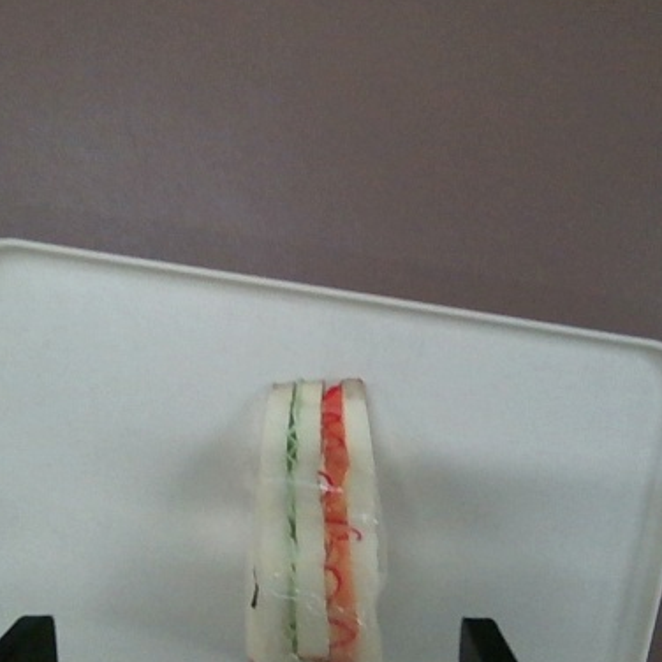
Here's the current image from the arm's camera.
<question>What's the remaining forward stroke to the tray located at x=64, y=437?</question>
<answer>0.185 m.</answer>
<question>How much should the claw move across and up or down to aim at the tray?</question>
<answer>0.113 m left / 0.008 m up.</answer>
